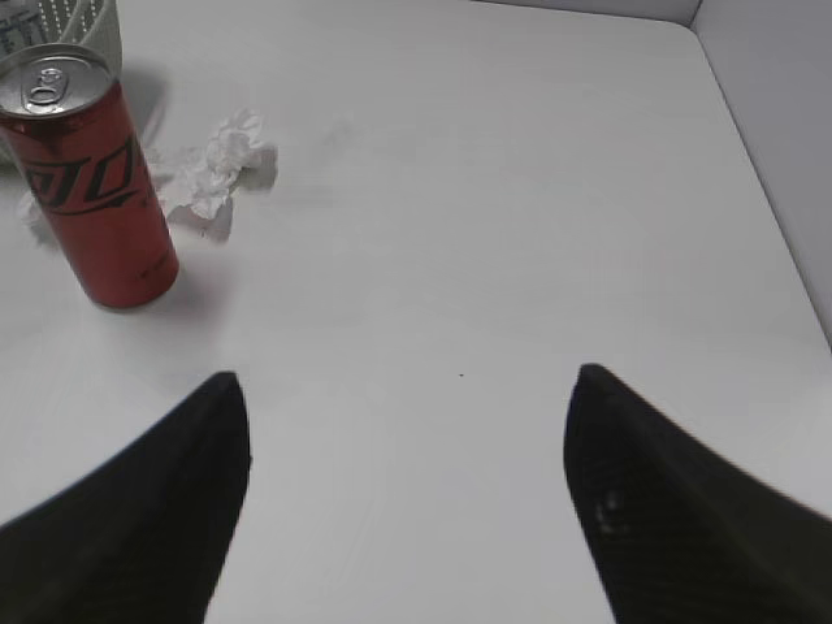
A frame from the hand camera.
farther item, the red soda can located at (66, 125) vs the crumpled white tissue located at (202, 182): The crumpled white tissue
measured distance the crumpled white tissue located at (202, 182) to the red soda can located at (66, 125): 15.3 cm
